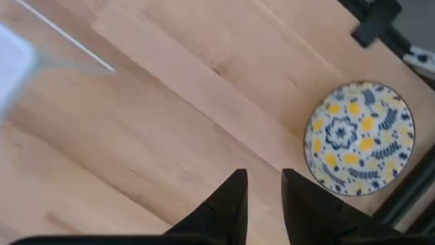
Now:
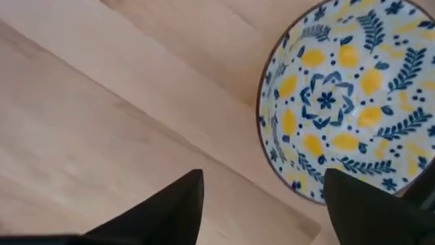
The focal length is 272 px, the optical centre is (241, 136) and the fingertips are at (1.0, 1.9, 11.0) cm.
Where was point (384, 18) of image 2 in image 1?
[374, 92]
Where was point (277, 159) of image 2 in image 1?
[312, 166]
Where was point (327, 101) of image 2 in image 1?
[341, 133]
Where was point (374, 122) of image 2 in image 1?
[369, 148]
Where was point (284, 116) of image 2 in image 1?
[315, 141]
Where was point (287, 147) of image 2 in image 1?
[316, 160]
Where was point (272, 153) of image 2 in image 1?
[310, 162]
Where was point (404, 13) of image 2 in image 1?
[384, 92]
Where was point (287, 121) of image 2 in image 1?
[317, 144]
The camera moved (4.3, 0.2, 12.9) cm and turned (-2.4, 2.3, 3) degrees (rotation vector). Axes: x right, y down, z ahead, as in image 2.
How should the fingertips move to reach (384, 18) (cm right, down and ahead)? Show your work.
Same point in image 1: (374, 92)
Lens distortion: small
Corrected for the turn = (374, 92) rotated by (2.4, -2.3, -3) degrees = (359, 75)
Disparity in y = 75 − 18 = 57 px
Pixels from centre = 75 − 136 = -61 px
Depth = (focal length × move down − pixels from centre × move ahead) ÷ disparity = (272 × 0.2 − (-61) × 12.9) ÷ 57 = (54.4 − (-786.9)) ÷ 57 = 841.3 ÷ 57 = 14.8 cm
Right of the camera = (x − centre x) × depth ÷ focal length = (384 − 241) × 14.8 ÷ 272 = 7.8 cm
Down from the camera = (y − centre y) × depth ÷ focal length = (18 − 136) × 14.8 ÷ 272 = -6.4 cm
From the fingertips = (right, down, depth) − fingertips = (7.8, -6.4, 14.8) − (1.0, 1.9, 11.0) = (6.8, -8.3, 3.8) cm
Is that point where the fingertips would close? no
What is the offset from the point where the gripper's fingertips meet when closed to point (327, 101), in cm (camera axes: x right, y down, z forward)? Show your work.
Same point in image 1: (341, 133)
Lens distortion: small
Corrected for the turn = (341, 133) rotated by (2.4, -2.3, -3) degrees = (328, 117)
Disparity in y = 117 − 101 = 16 px
Pixels from centre = 117 − 136 = -19 px
Depth = (focal length × move down − pixels from centre × move ahead) ÷ disparity = (272 × 0.2 − (-19) × 12.9) ÷ 16 = (54.4 − (-245.1)) ÷ 16 = 299.5 ÷ 16 = 18.7 cm
Right of the camera = (x − centre x) × depth ÷ focal length = (327 − 241) × 18.7 ÷ 272 = 5.9 cm
Down from the camera = (y − centre y) × depth ÷ focal length = (101 − 136) × 18.7 ÷ 272 = -2.4 cm
From the fingertips = (right, down, depth) − fingertips = (5.9, -2.4, 18.7) − (1.0, 1.9, 11.0) = (4.9, -4.3, 7.7) cm
Is that point where the fingertips would close? no
